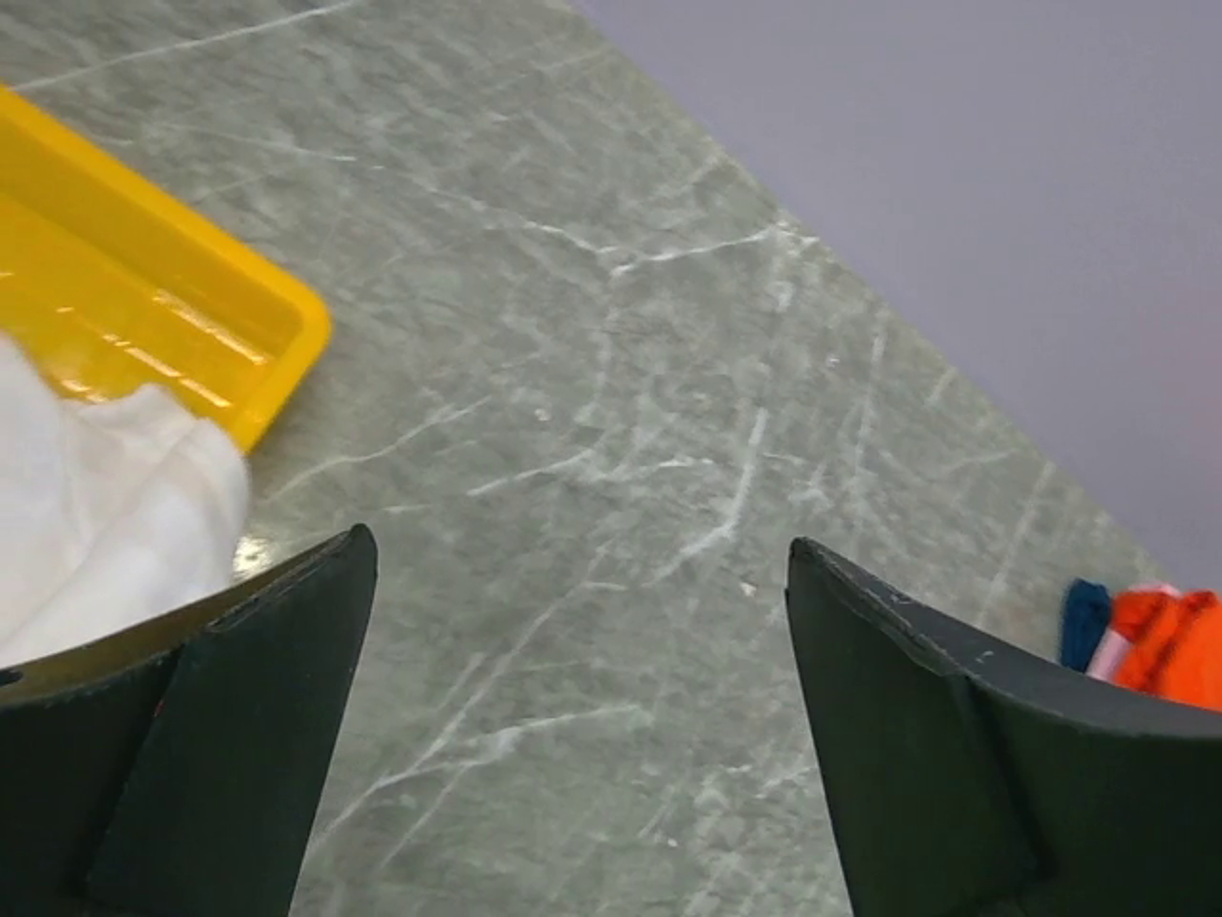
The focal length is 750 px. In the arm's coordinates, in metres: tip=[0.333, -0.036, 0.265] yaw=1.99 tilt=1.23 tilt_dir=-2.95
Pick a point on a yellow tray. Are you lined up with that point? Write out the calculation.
Yellow tray: pixel (125, 291)
Going straight down, the gripper lands at: (322, 621)
Gap right in the picture ≈ -0.104 m
Gap up in the picture ≈ 0.144 m
Picture right, in the arm's axes = (cos(yaw), sin(yaw)) = (cos(1.99), sin(1.99)) = (-0.407, 0.913)
Picture up, in the arm's axes = (-sin(yaw), cos(yaw)) = (-0.913, -0.407)
Move = gap right × picture right + gap up × picture up = -0.104 × (-0.407, 0.913) + 0.144 × (-0.913, -0.407) = (-0.089, -0.154) m
Goal = tip + move = (0.333, -0.036) + (-0.089, -0.154) = (0.244, -0.190) m
Length of the move = √((-0.089)² + (-0.154)²) = 0.178 m
Lined up (within 0.02 m)? 0.178 ≥ 0.02, so no
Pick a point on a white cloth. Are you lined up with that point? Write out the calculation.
White cloth: pixel (90, 514)
Going straight down, the gripper lands at: (322, 621)
Gap right in the picture ≈ -0.099 m
Gap up in the picture ≈ 0.038 m
Picture right, in the arm's axes = (cos(yaw), sin(yaw)) = (cos(1.99), sin(1.99)) = (-0.407, 0.913)
Picture up, in the arm's axes = (-sin(yaw), cos(yaw)) = (-0.913, -0.407)
Move = gap right × picture right + gap up × picture up = -0.099 × (-0.407, 0.913) + 0.038 × (-0.913, -0.407) = (0.006, -0.106) m
Goal = tip + move = (0.333, -0.036) + (0.006, -0.106) = (0.339, -0.142) m
Length of the move = √(0.006² + (-0.106)²) = 0.106 m
Lined up (within 0.02 m)? 0.106 ≥ 0.02, so no
